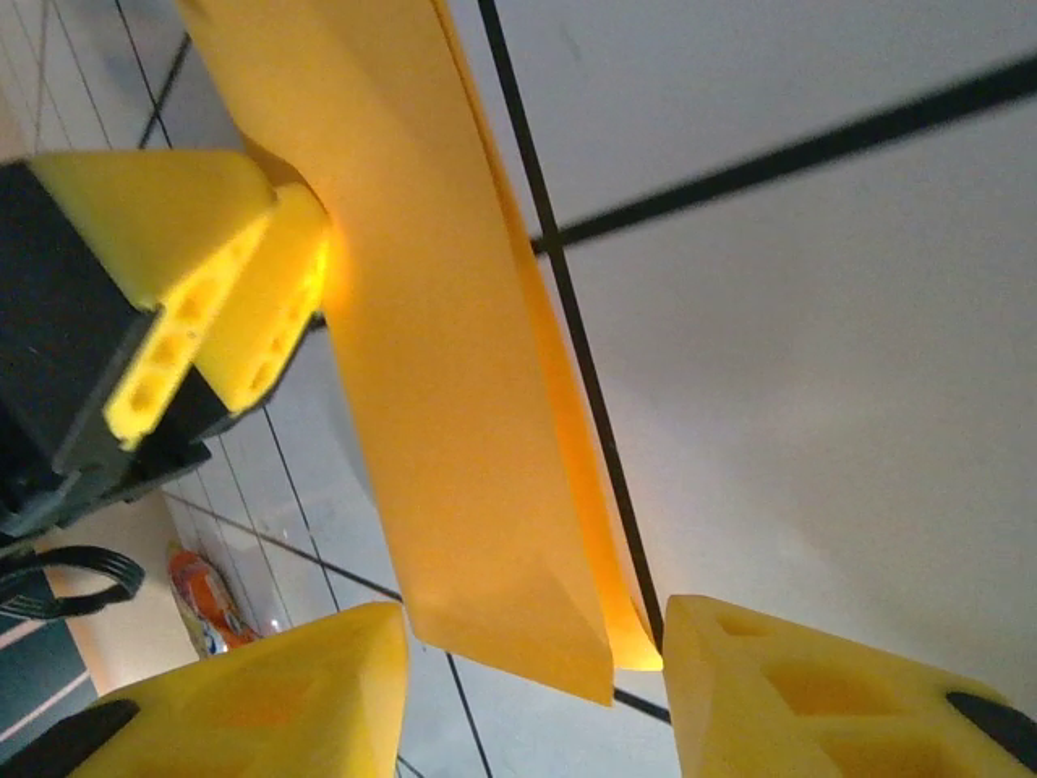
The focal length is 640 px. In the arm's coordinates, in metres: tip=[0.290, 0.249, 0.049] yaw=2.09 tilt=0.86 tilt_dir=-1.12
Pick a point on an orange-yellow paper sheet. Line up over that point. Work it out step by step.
Orange-yellow paper sheet: pixel (350, 96)
Going straight down, the gripper lands at: (679, 535)
Gap right in the image ≈ -0.090 m
Gap up in the image ≈ 0.074 m
Image right, in the arm's axes = (cos(yaw), sin(yaw)) = (cos(2.09), sin(2.09)) = (-0.496, 0.868)
Image up, in the arm's axes = (-sin(yaw), cos(yaw)) = (-0.868, -0.496)
Move = gap right × image right + gap up × image up = -0.090 × (-0.496, 0.868) + 0.074 × (-0.868, -0.496) = (-0.020, -0.115) m
Goal = tip + move = (0.290, 0.249) + (-0.020, -0.115) = (0.270, 0.134) m
Distance to move = √((-0.020)² + (-0.115)²) = 0.117 m
Already lined up (within 0.02 m)? 0.117 ≥ 0.02, so no
